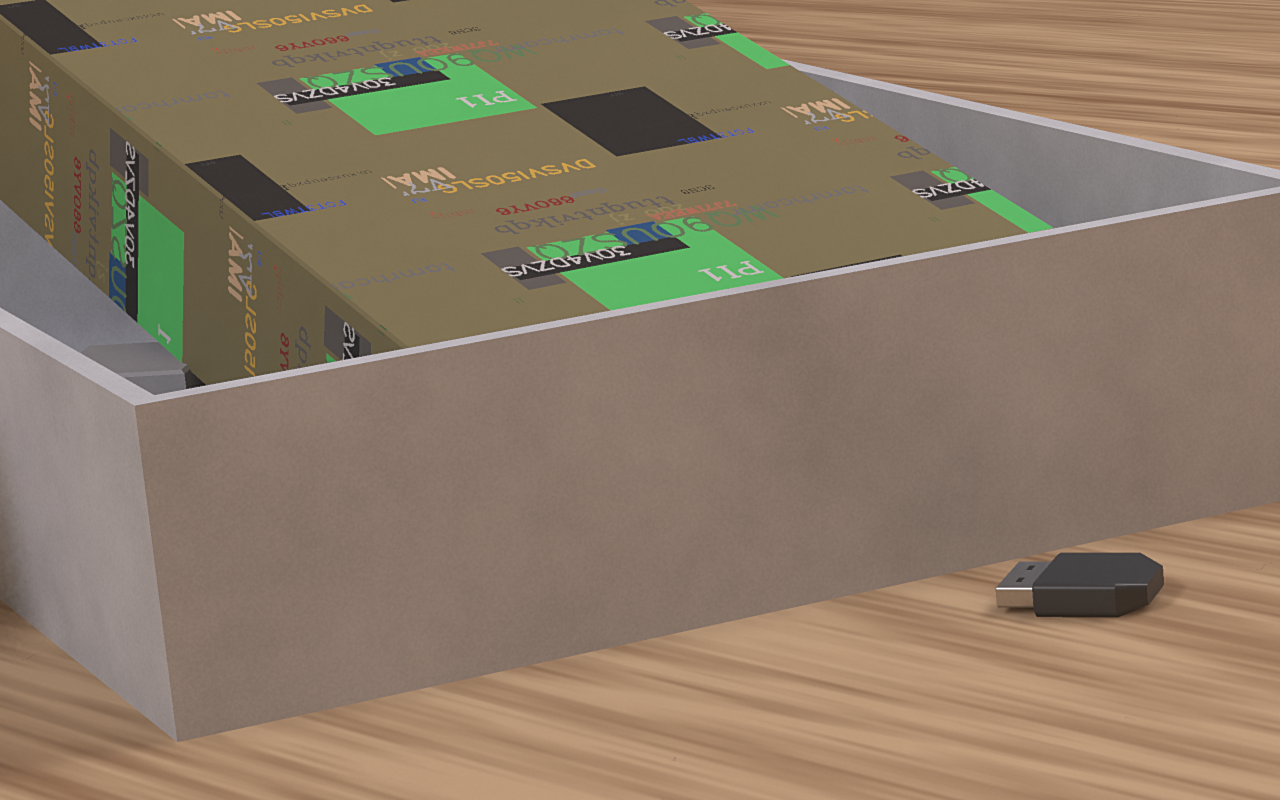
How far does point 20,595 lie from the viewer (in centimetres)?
100.5

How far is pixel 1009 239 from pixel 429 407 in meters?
0.148

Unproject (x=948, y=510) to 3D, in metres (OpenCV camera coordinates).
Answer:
(0.072, 0.026, 0.964)

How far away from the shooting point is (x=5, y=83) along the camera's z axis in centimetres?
115.1

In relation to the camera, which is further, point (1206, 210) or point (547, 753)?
point (1206, 210)

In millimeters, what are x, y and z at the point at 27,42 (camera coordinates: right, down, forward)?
(-167, -97, 1132)

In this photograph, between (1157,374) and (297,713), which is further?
(1157,374)

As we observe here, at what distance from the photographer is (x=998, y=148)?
1.132 m

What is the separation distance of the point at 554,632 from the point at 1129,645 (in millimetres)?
129

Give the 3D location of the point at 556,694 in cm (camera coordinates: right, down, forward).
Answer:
(-1.8, 6.4, 90.4)

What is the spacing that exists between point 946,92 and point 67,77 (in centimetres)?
59.4

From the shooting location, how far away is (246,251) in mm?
1035

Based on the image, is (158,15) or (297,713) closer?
(297,713)

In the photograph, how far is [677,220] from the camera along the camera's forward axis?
1.046 m

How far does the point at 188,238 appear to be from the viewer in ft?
3.490

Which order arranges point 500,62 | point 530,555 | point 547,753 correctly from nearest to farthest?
point 547,753 < point 530,555 < point 500,62

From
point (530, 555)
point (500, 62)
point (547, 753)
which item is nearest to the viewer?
point (547, 753)

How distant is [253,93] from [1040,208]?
0.699 feet

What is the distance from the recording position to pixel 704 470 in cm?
93.6

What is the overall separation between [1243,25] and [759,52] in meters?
0.619

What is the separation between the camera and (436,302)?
993 millimetres

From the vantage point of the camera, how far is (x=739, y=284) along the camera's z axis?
1013 millimetres

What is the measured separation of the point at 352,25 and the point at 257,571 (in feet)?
0.968
